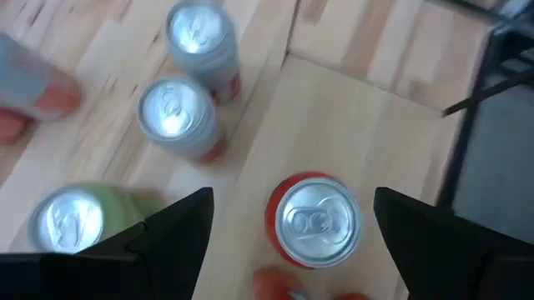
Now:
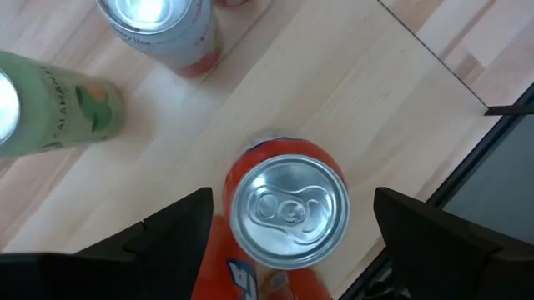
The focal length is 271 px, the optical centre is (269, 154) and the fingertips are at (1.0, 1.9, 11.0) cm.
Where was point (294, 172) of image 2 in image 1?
[311, 192]
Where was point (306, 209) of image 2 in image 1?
[329, 216]
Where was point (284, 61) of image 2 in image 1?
[277, 128]
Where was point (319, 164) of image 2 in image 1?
[326, 182]
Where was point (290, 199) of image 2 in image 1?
[315, 212]
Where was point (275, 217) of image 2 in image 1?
[309, 228]
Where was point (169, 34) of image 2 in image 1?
[192, 135]
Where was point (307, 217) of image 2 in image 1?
[331, 222]
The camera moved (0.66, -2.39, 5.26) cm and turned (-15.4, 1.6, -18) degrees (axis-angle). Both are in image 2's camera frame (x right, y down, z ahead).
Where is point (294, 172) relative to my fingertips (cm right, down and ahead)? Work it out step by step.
In image 1: (311, 192)
Lens distortion: small
Corrected for the turn = (311, 192) rotated by (15.4, -1.6, 18) degrees = (301, 130)
Parallax in y = 130 - 172 = -42 px
Pixels from centre = 130 - 154 = -24 px
Depth = (focal length * move down - pixels from centre * move ahead) / parallax = (271 * (-2.39) - (-24) * 5.26) / (-42) = (-647.69 - (-126.24)) / (-42) = -521.45 / (-42) = 12.4 cm
Right of the camera = (x - centre x) * depth / focal length = (294 - 269) * 12.4 / 271 = 1.1 cm
Down from the camera = (y - centre y) * depth / focal length = (172 - 154) * 12.4 / 271 = 0.8 cm
Offset = (right, down, depth) - fingertips = (1.1, 0.8, 12.4) - (1.0, 1.9, 11.0) = (0.1, -1.1, 1.4) cm
Between the fingers? no
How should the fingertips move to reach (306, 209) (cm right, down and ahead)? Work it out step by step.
In image 1: (329, 216)
Lens distortion: small
Corrected for the turn = (329, 216) rotated by (15.4, -1.6, 18) degrees = (309, 157)
Parallax in y = 157 - 209 = -52 px
Pixels from centre = 157 - 154 = 3 px
Depth = (focal length * move down - pixels from centre * move ahead) / parallax = (271 * (-2.39) - 3 * 5.26) / (-52) = (-647.69 - 15.78) / (-52) = -663.47 / (-52) = 12.8 cm
Right of the camera = (x - centre x) * depth / focal length = (306 - 269) * 12.8 / 271 = 1.7 cm
Down from the camera = (y - centre y) * depth / focal length = (209 - 154) * 12.8 / 271 = 2.6 cm
Offset = (right, down, depth) - fingertips = (1.7, 2.6, 12.8) - (1.0, 1.9, 11.0) = (0.7, 0.7, 1.8) cm
Between the fingers? maybe
